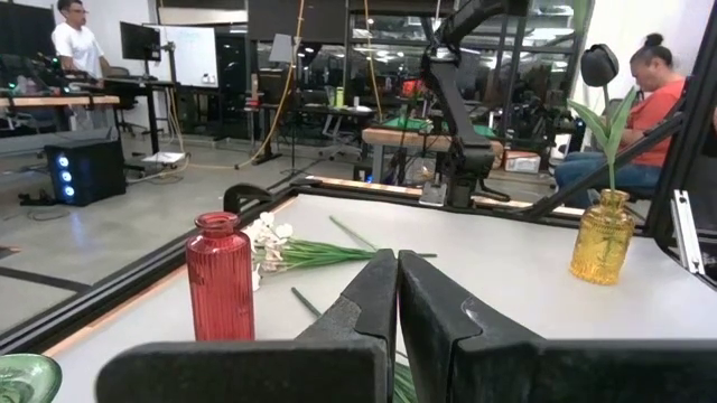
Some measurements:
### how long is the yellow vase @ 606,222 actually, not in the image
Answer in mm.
132 mm

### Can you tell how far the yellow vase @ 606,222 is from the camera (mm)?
493 mm

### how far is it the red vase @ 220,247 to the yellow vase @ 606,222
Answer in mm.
493 mm

